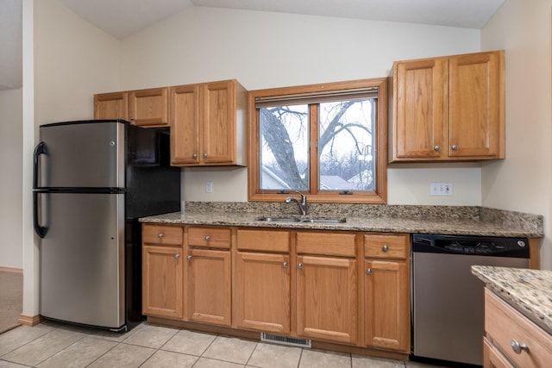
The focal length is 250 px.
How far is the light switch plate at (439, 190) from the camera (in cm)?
216.6
